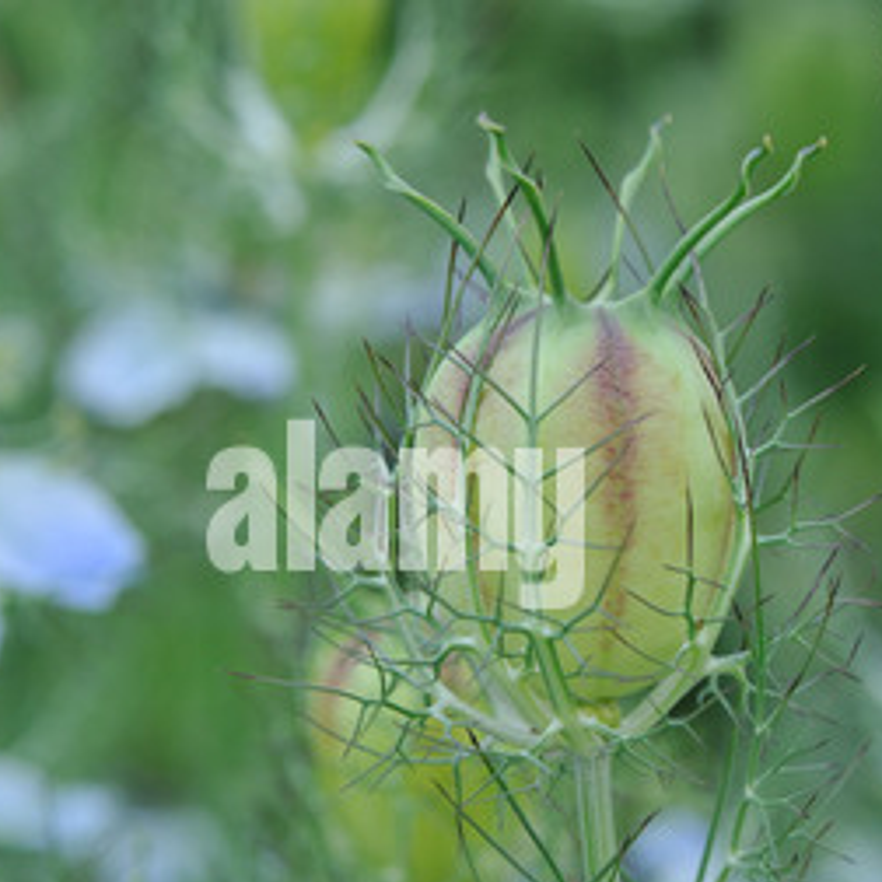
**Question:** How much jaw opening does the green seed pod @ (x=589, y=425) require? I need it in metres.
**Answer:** 0.020 m.

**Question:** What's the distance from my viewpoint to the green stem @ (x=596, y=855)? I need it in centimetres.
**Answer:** 20.5 cm.

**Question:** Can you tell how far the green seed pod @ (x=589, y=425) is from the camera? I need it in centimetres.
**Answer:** 19.5 cm.

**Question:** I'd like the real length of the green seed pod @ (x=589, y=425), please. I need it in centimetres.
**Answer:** 3.5 cm.

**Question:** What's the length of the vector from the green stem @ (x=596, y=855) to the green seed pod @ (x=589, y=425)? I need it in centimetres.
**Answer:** 2.8 cm.

